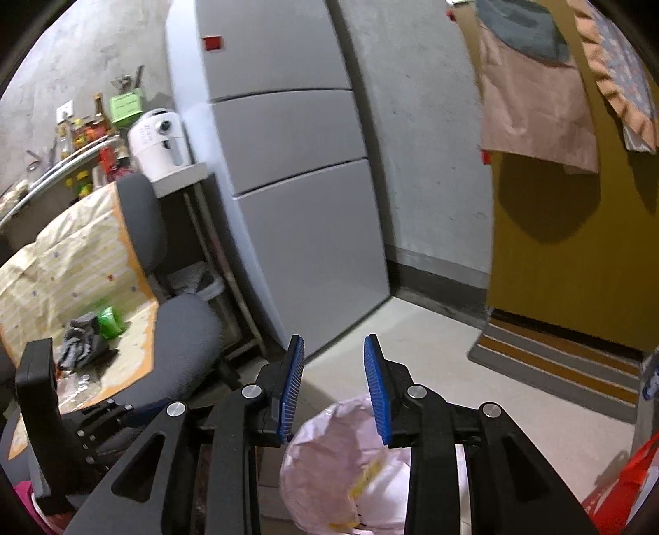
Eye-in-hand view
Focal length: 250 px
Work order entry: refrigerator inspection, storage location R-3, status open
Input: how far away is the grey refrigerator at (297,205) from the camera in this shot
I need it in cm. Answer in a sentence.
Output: The grey refrigerator at (297,205) lies at roughly 70.1 cm from the camera.
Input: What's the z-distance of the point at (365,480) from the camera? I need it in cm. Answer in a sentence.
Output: The distance between the lens and the point at (365,480) is 42.1 cm.
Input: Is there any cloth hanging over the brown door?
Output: Yes, there are cloths hanging over the brown door.
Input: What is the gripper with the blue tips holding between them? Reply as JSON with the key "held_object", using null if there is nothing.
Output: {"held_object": null}
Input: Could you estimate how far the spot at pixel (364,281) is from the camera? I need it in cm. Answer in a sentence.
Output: The depth of the spot at pixel (364,281) is 97.3 cm.
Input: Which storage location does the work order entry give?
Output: Location R-3
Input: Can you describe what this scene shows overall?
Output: This is an indoor room, seen at a tilt, with a tall grey refrigerator, a white appliance and a shelf crowded with bottles. A dark chair draped with a pale patterned cloth is on the left, and cloths hang over a brown door on the right. Black gripper parts with blue tips are in the foreground, near a bin lined with a pale pink bag.
